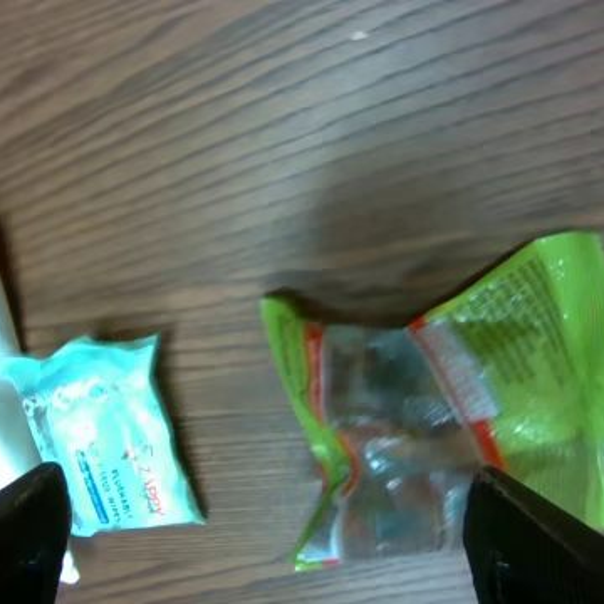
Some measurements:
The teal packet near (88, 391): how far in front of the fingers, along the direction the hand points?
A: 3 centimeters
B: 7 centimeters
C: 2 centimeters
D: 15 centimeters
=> D
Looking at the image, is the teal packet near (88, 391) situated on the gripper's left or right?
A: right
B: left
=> B
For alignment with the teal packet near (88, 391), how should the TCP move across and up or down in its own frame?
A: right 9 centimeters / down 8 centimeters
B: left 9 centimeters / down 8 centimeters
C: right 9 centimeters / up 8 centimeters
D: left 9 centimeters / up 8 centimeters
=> B
